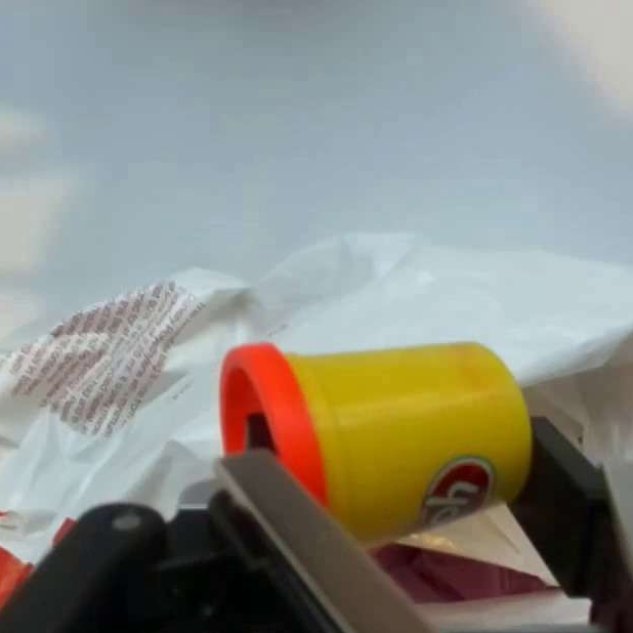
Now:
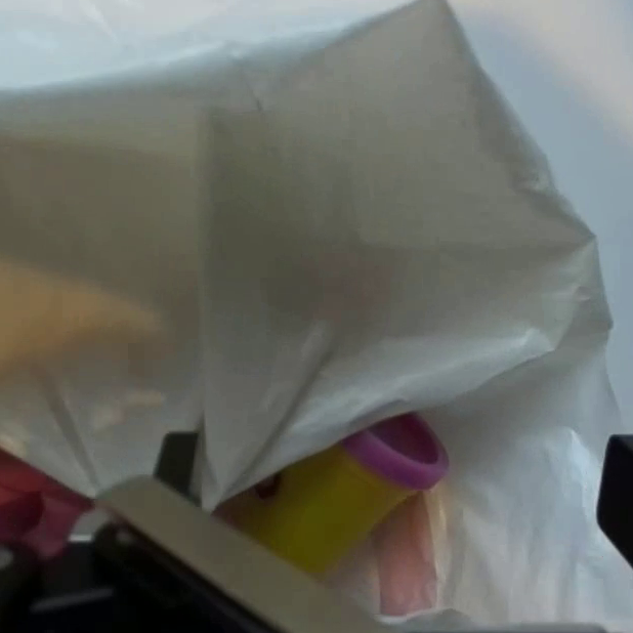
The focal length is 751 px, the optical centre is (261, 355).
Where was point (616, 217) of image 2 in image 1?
out of view
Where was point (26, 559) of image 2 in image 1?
on the gripper
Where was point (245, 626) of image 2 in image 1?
on the gripper
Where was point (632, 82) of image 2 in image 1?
out of view
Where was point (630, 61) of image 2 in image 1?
out of view
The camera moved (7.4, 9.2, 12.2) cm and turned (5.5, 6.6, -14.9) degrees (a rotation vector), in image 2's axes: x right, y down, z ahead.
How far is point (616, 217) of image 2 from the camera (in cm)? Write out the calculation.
Same point in image 1: out of view, so can't triangulate
Depth by eye ≈ 23.7 cm
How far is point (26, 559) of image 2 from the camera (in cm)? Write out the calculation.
Same point in image 1: it moves with the camera, so can't triangulate
Depth by eye ≈ 10.2 cm
